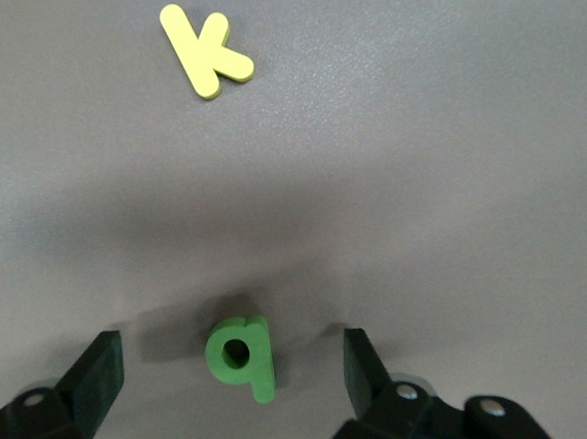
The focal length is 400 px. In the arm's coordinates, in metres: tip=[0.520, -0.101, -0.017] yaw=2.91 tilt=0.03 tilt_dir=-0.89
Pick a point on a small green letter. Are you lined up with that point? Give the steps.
Small green letter: pixel (238, 352)
Where the gripper would land: (233, 338)
Offset right in the image ≈ 0.002 m
Offset up in the image ≈ -0.001 m
Image right, in the arm's axes = (cos(yaw), sin(yaw)) = (cos(2.91), sin(2.91)) = (-0.973, 0.230)
Image up, in the arm's axes = (-sin(yaw), cos(yaw)) = (-0.230, -0.973)
Move = offset right × image right + offset up × image up = 0.002 × (-0.973, 0.230) + (-0.001) × (-0.230, -0.973) = (-0.002, 0.001) m
Goal = tip + move = (0.520, -0.101) + (-0.002, 0.001) = (0.518, -0.100) m
Distance to move = √((-0.002)² + 0.001²) = 0.002 m
Lined up (within 0.02 m)? 0.002 < 0.02, so yes
